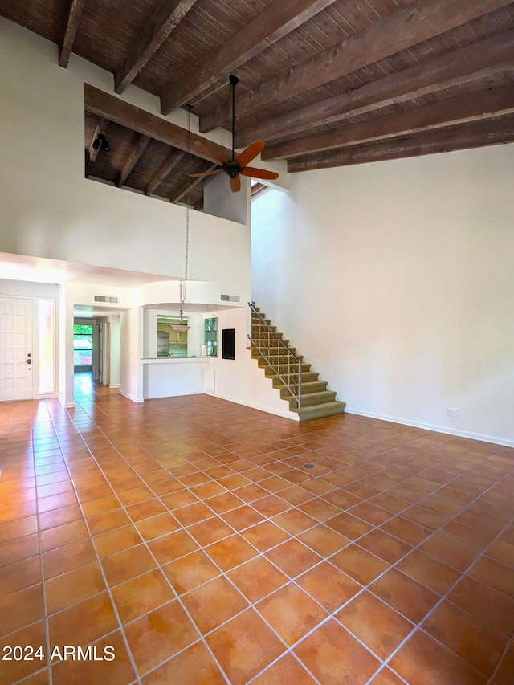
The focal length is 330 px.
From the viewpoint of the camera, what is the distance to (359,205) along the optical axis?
654 cm

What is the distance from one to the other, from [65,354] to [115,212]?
363 centimetres

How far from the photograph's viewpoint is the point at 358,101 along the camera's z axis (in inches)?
179

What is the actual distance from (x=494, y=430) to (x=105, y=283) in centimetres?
762

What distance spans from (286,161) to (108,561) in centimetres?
818

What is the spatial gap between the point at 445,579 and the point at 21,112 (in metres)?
6.63

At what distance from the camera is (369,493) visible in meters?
3.32

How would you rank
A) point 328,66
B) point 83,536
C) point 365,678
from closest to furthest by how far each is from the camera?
point 365,678 < point 83,536 < point 328,66

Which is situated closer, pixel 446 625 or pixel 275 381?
pixel 446 625

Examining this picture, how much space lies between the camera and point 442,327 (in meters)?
5.40

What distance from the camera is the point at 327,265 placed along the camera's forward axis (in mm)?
7160

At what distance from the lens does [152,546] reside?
2.44m

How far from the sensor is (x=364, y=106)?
4.49m

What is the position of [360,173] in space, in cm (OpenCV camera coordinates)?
(206, -337, 653)

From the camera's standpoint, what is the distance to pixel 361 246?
6508 millimetres

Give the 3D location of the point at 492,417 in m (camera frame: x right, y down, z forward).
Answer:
(3.55, 1.14, 4.93)

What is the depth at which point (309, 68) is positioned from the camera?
13.8ft

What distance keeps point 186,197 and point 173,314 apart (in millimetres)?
3359

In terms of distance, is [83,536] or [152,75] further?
[152,75]

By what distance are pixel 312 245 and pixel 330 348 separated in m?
2.42

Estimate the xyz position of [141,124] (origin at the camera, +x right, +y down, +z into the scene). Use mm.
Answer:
(-1906, -3613, 5402)

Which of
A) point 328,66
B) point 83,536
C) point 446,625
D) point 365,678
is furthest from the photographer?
point 328,66

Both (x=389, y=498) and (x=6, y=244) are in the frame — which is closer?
(x=389, y=498)
